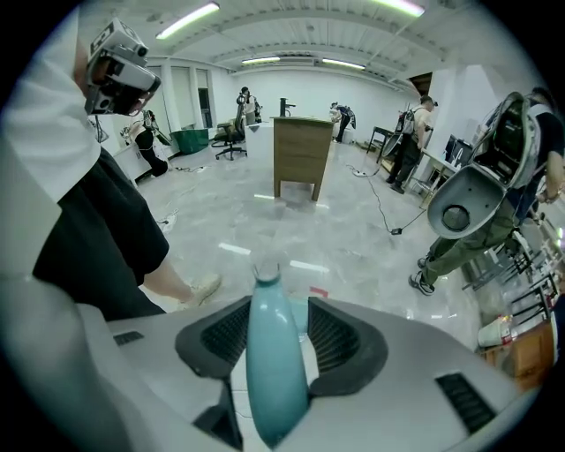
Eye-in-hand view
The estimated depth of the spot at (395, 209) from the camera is 136.3 cm.
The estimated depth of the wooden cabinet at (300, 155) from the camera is 104.4 cm.
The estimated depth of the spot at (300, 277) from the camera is 80.7 cm.
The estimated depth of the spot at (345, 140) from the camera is 399.5 cm.
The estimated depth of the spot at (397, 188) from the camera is 172.6 cm.
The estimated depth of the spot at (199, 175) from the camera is 180.3 cm.
